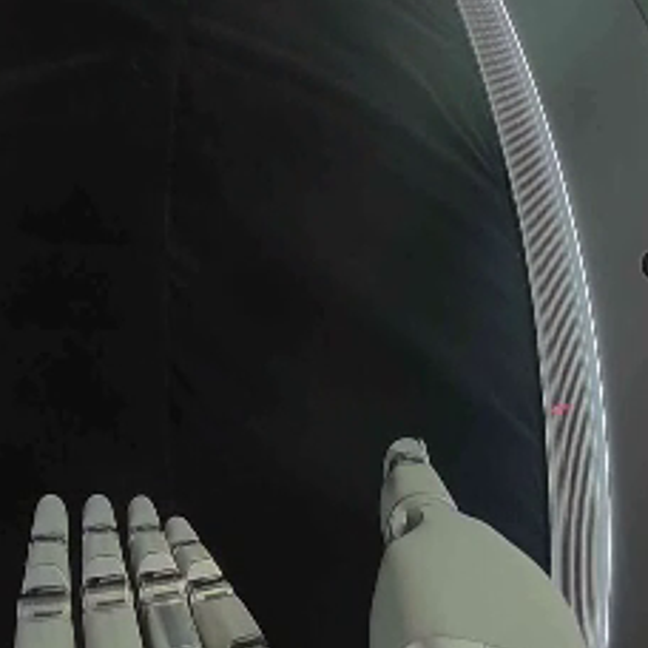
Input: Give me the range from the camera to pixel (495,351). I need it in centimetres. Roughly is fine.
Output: 122 cm
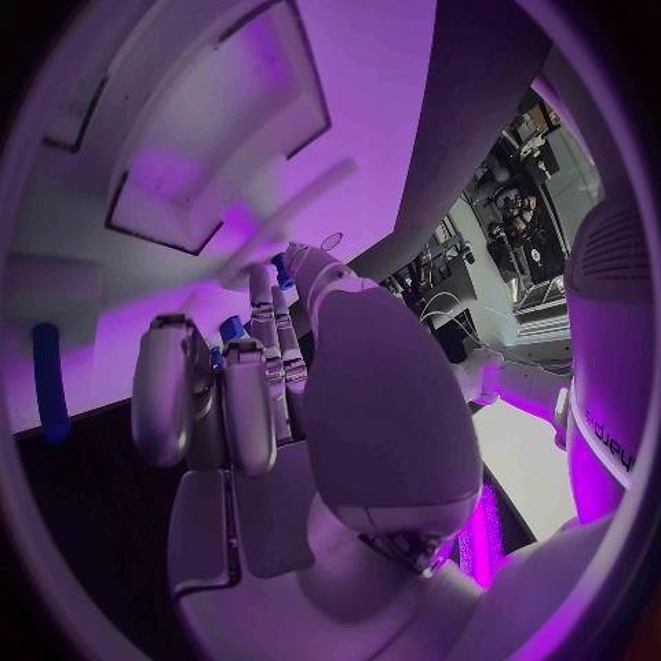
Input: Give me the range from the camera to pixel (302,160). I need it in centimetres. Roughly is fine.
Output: 8 cm
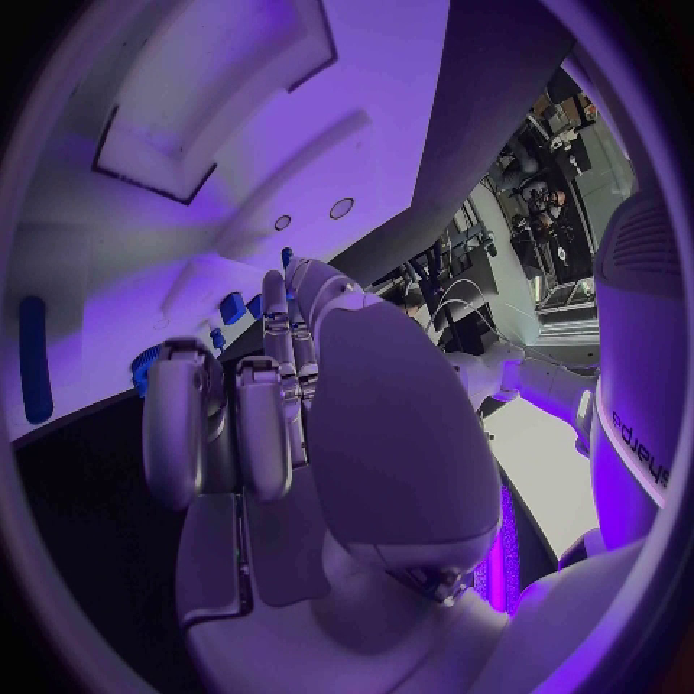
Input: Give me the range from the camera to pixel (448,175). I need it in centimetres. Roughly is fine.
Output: 19 cm
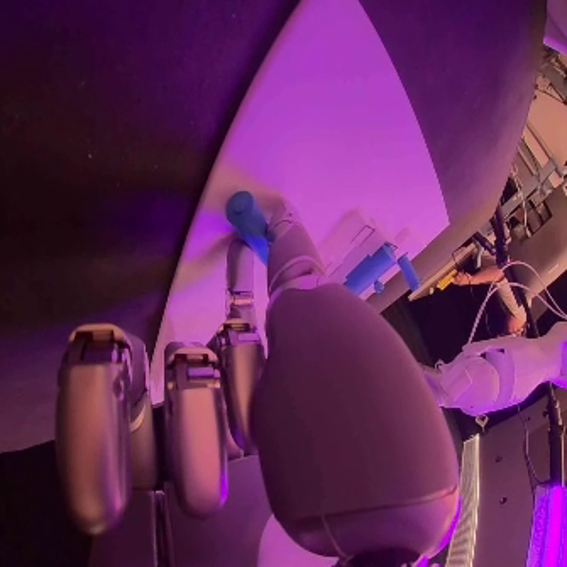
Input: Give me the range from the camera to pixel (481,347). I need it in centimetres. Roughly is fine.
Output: 32 cm
